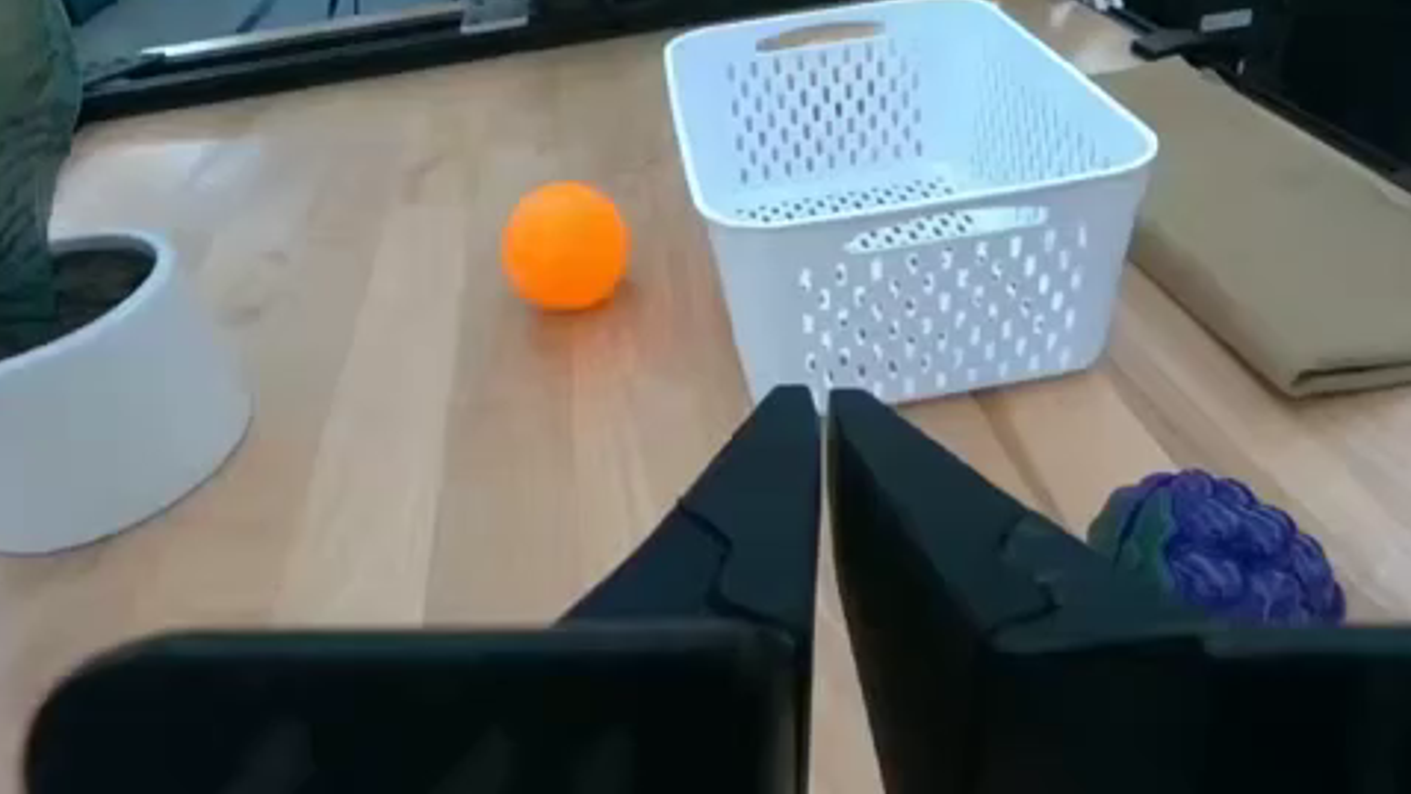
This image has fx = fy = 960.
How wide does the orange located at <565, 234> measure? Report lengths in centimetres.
5.2
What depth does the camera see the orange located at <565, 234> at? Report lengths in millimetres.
388
